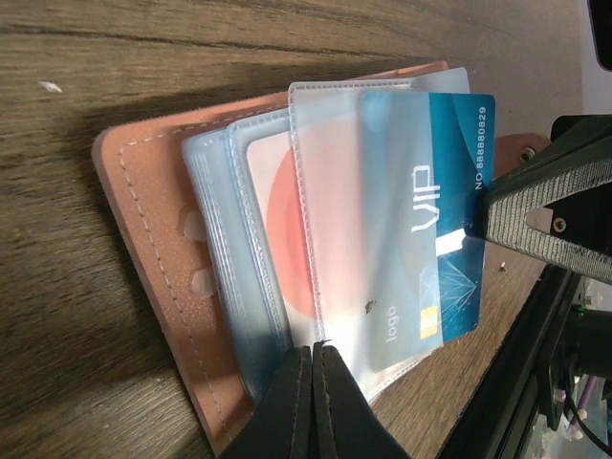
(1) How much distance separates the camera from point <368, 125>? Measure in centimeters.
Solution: 10 centimeters.
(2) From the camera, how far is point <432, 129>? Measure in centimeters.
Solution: 11 centimeters.
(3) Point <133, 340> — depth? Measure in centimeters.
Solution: 7 centimeters.
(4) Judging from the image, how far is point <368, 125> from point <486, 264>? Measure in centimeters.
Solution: 16 centimeters.
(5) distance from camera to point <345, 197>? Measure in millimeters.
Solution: 98 millimeters.
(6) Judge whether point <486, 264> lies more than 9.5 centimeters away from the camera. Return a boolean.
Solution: True
